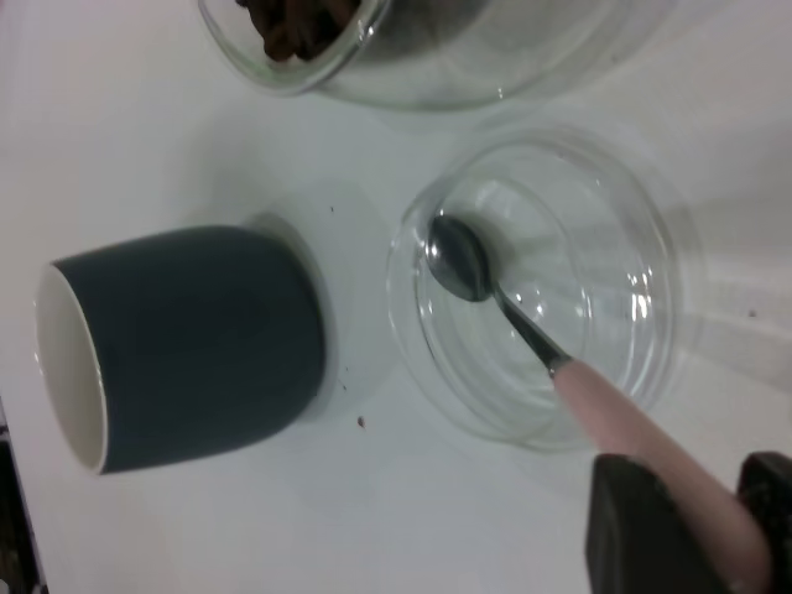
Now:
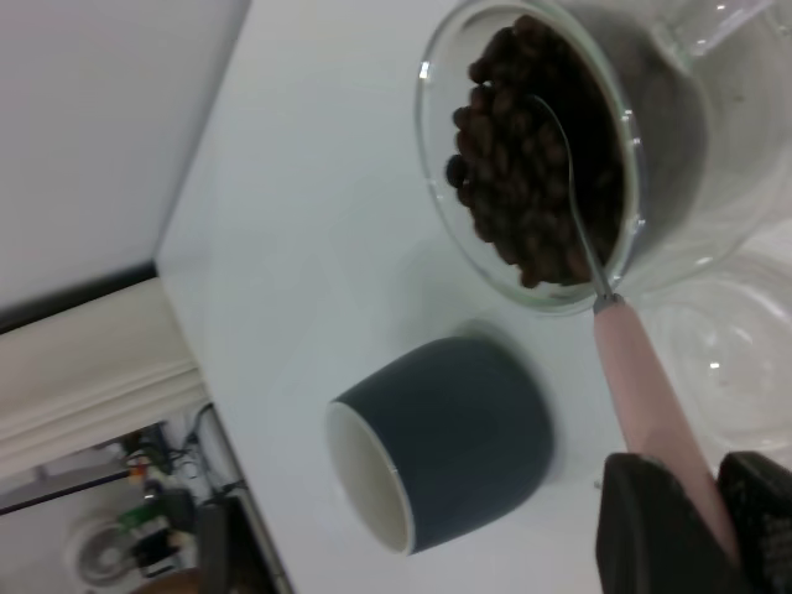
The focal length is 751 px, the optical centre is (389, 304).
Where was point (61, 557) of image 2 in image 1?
out of view
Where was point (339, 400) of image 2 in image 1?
[58, 265]
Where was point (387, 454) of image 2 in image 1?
[95, 332]
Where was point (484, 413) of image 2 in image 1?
[241, 311]
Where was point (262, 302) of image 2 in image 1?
[45, 193]
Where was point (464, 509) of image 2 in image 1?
[191, 422]
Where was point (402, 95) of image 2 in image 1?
out of view
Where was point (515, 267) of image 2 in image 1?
[266, 41]
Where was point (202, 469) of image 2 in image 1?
out of view
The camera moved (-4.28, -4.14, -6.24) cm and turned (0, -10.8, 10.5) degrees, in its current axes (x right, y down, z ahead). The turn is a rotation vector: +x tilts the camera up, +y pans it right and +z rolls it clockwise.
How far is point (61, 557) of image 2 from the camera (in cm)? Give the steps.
Match in image 1: out of view, so can't triangulate
Depth by eye ≈ 257.8 cm
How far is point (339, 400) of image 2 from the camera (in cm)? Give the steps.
Match in image 1: (58, 265)
Lens distortion: small
Without the rotation = (58, 265) rotated by (0, 10.8, -10.5) degrees = (214, 312)
Shift in x = 214 - 339 = -125 px
Pixels from centre = 214 - 389 = -175 px
Depth = (focal length * move right - pixels from centre * move ahead) / shift = (751 * (-4.28) - (-175) * (-6.24)) / (-125) = (-3214.28 - 1092) / (-125) = -4306.28 / (-125) = 34.5 cm
